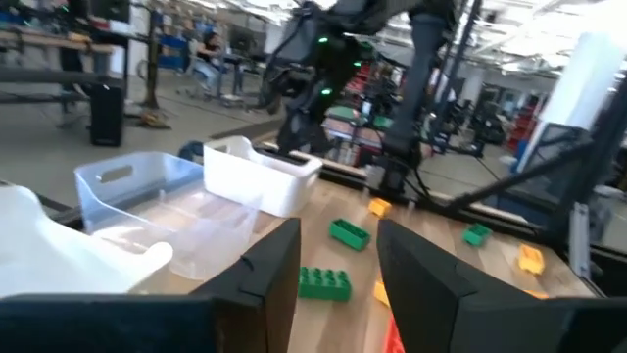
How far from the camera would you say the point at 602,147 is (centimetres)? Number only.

59

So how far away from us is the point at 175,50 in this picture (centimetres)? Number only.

475

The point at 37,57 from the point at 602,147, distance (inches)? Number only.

174

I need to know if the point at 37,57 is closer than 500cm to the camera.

Yep

